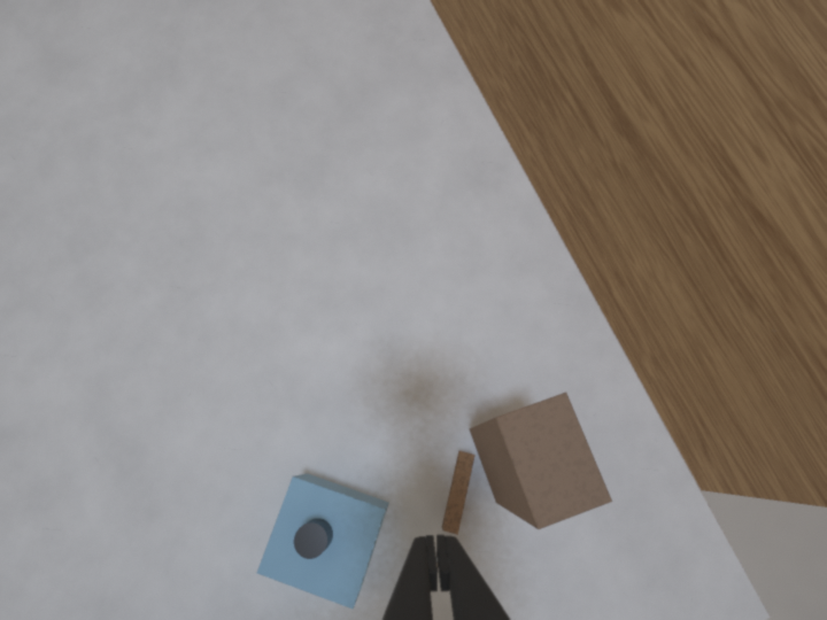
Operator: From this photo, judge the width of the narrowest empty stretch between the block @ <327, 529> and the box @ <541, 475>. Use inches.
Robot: about 3 in
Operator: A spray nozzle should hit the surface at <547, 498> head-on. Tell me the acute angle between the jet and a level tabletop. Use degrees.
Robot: about 90°
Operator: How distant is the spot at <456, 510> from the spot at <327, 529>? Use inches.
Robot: about 4 in
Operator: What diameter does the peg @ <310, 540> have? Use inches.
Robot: about 1 in
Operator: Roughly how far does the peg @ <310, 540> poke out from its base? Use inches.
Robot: about 1 in
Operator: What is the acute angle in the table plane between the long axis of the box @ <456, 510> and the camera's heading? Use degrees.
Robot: about 15°
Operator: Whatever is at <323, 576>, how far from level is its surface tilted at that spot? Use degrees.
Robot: about 0°
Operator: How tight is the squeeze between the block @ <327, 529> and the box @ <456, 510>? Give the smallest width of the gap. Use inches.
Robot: about 2 in
